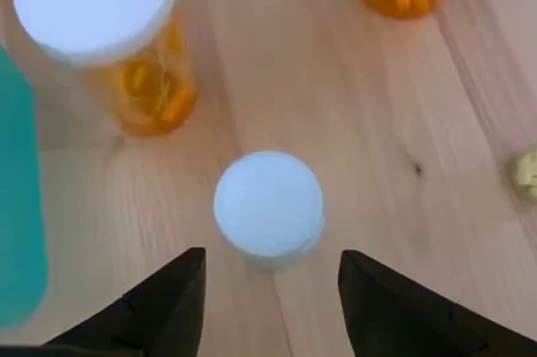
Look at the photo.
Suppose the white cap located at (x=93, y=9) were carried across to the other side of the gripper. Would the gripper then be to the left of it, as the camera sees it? yes
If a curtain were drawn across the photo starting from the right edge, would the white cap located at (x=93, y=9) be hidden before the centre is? no
